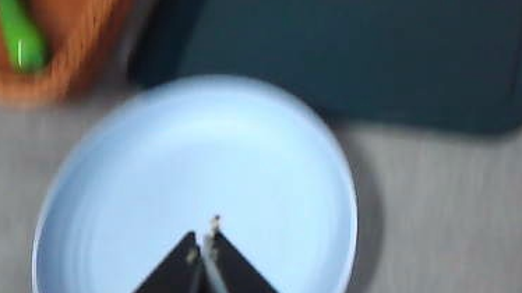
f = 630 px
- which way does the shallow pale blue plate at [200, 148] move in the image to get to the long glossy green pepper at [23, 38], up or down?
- Up
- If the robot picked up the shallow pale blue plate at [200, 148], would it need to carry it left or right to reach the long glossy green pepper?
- Left
